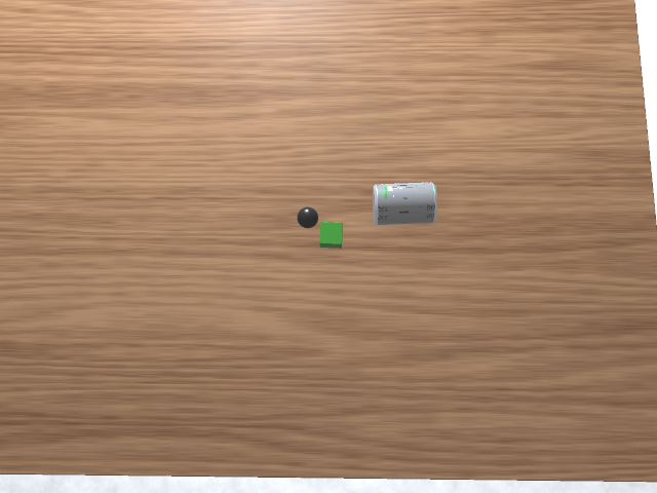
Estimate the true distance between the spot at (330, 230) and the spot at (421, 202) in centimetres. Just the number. 17
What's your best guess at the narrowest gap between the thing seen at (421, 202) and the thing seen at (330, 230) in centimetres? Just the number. 6
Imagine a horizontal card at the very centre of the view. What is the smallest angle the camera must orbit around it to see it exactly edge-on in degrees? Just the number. 79
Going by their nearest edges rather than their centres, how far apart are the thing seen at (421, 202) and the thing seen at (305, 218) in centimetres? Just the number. 10
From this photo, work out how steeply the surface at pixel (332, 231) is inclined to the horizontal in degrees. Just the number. 0
